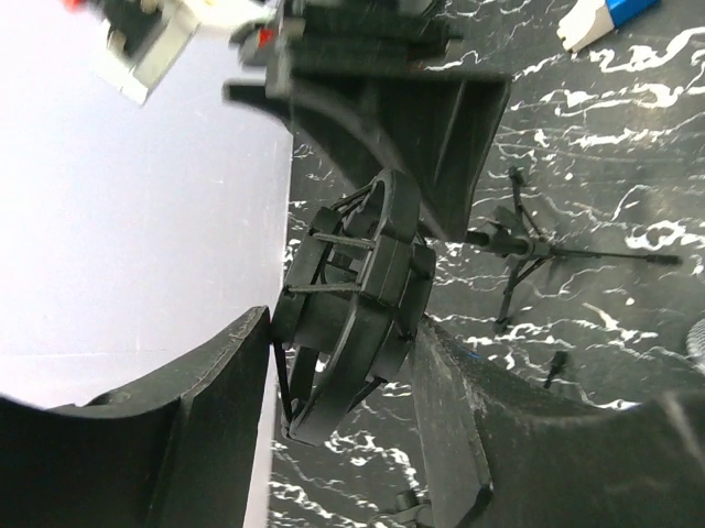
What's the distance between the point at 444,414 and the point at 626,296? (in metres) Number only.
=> 0.387
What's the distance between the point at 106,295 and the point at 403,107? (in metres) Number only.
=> 0.511
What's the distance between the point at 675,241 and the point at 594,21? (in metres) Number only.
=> 0.219
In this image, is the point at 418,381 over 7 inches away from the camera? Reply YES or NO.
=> NO.
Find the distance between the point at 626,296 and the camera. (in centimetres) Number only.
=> 40.2
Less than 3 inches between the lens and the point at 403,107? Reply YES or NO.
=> NO.
